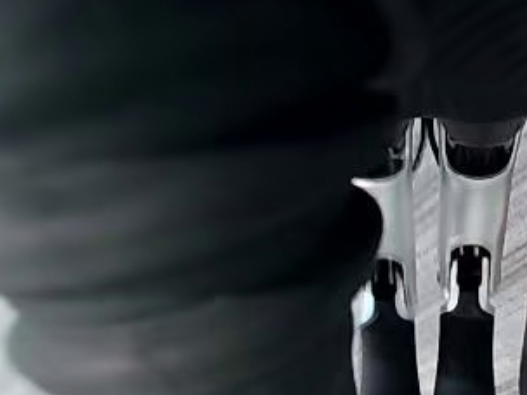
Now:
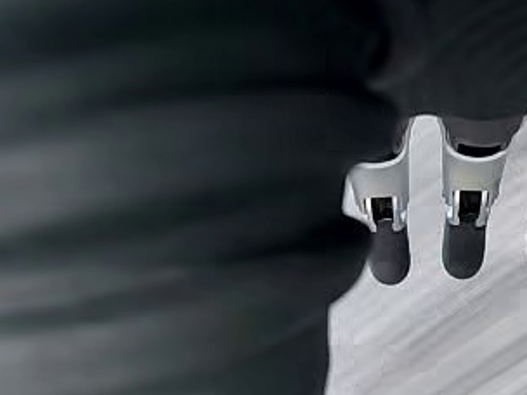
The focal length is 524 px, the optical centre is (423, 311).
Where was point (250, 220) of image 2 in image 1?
on the gripper
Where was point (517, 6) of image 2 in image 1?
on the gripper
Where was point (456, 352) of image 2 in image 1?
out of view
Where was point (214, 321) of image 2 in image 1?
on the gripper
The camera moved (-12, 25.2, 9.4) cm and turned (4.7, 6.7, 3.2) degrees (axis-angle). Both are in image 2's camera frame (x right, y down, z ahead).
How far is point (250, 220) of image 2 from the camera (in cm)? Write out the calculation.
Same point in image 1: it moves with the camera, so can't triangulate
Depth ~ 5.4 cm
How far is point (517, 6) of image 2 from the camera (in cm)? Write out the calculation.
Same point in image 1: it moves with the camera, so can't triangulate
Depth ~ 7.1 cm
